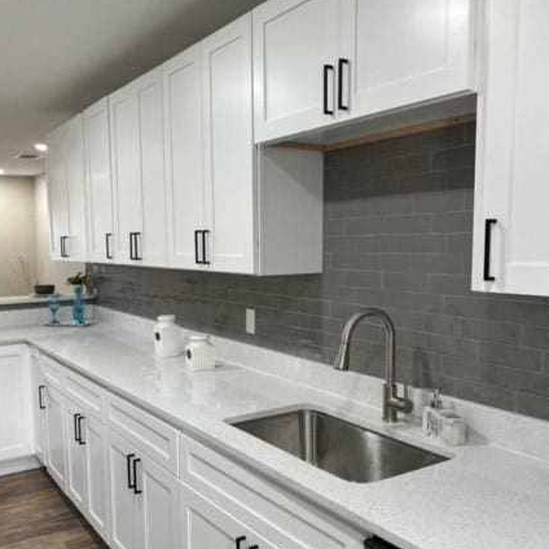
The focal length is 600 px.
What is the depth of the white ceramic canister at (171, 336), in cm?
315.8
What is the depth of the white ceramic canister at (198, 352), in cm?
280.3
